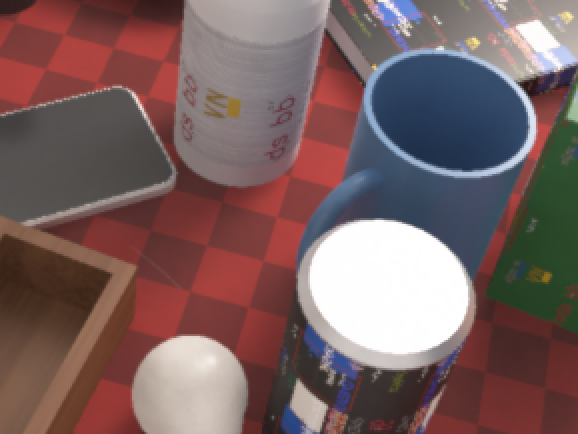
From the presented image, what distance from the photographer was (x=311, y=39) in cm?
54.6

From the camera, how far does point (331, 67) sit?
67.5cm

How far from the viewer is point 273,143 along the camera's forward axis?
590 mm

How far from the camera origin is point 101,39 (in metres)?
0.664

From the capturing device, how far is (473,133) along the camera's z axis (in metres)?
0.555

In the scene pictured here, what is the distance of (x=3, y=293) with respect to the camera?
21.60 inches

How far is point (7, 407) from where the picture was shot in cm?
51.3

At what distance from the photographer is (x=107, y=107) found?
2.040 feet

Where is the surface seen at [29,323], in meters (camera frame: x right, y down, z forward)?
(-0.118, 0.048, 0.541)

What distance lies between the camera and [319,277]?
430 mm
